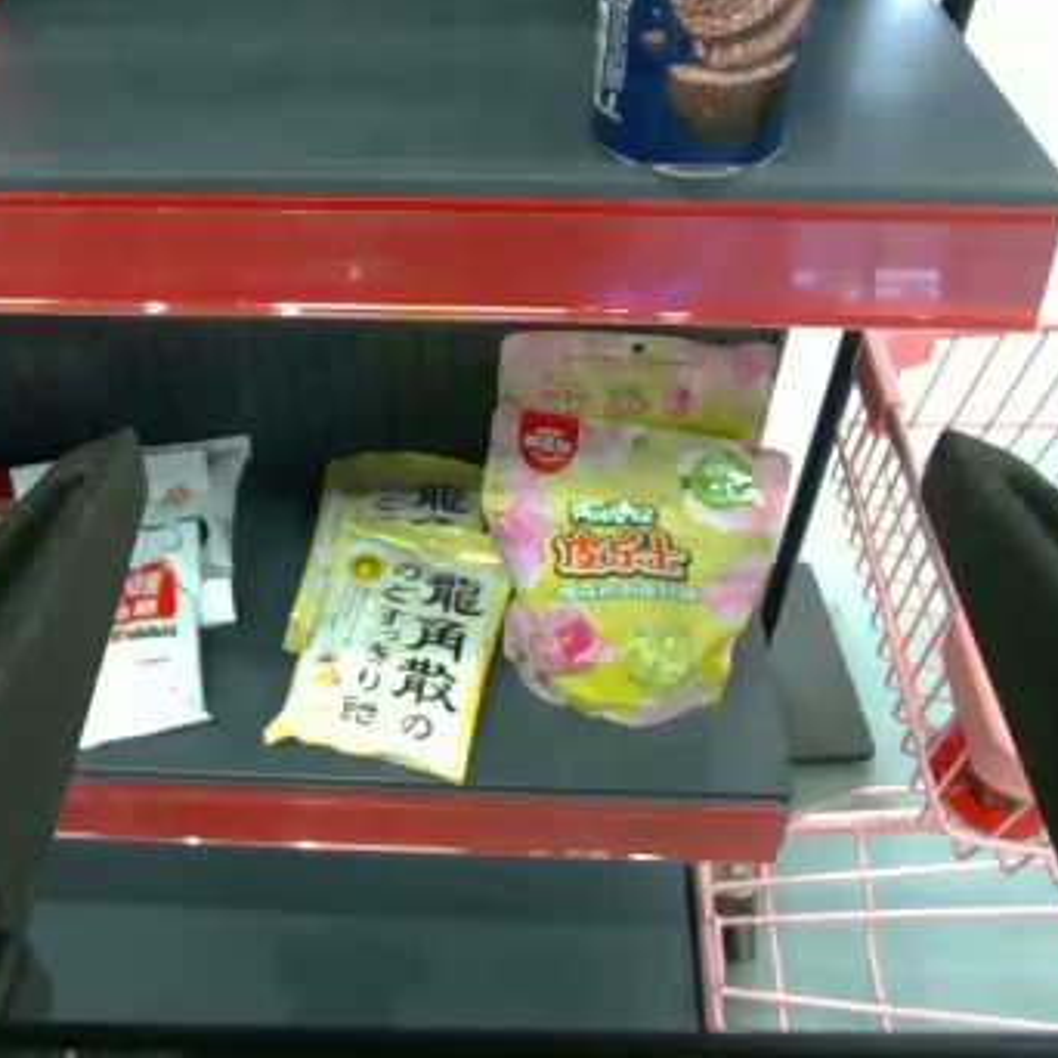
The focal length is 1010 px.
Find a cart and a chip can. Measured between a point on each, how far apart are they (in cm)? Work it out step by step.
Cart: pixel (911, 920), depth ≈ 106.4 cm
Chip can: pixel (706, 4), depth ≈ 29.3 cm
Offset across the image ≈ 71.4 cm
Depth offset = 106.4 - 29.3 = 77.1 cm
Straight-line distance = sqrt(offset across the image^2 + depth offset^2) = sqrt(71.4^2 + 77.1^2) = 105.1 cm
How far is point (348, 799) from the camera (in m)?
0.652
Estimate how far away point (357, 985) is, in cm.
95.4
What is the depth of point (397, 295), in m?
0.343
